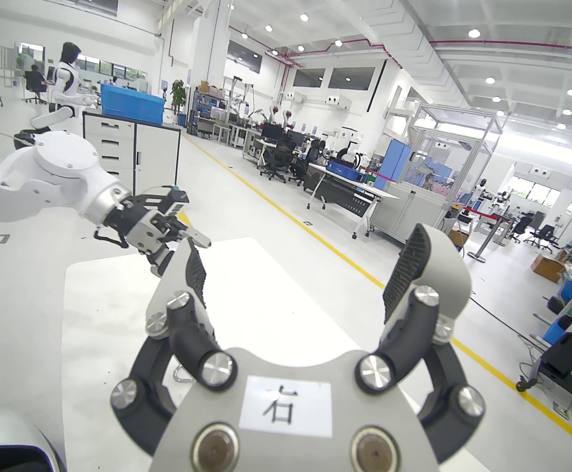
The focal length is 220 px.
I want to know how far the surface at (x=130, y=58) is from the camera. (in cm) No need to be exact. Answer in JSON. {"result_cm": 558}
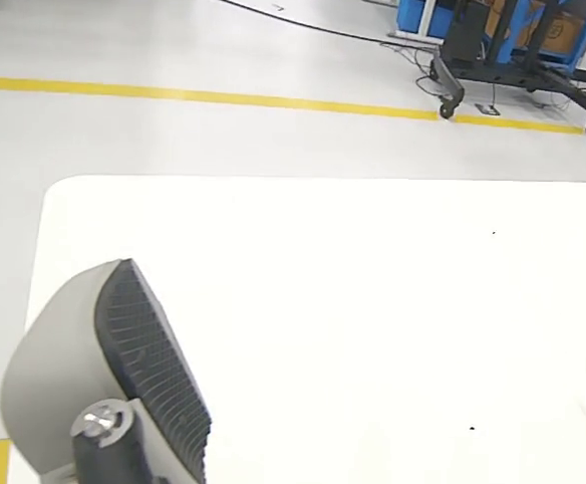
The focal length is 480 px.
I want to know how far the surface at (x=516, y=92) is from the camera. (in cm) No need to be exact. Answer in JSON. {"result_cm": 286}
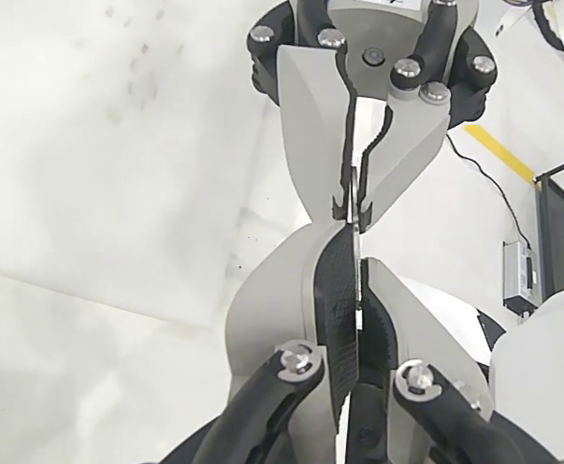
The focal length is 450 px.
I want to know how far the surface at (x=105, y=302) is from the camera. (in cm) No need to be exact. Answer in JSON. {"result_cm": 22}
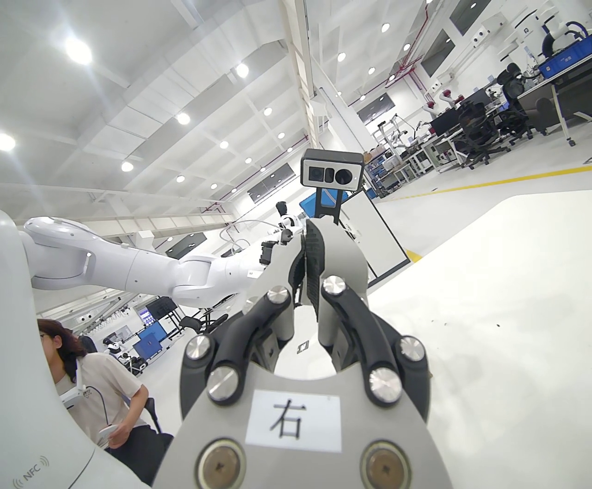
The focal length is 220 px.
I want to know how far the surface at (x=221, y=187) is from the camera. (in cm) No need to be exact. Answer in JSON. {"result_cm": 672}
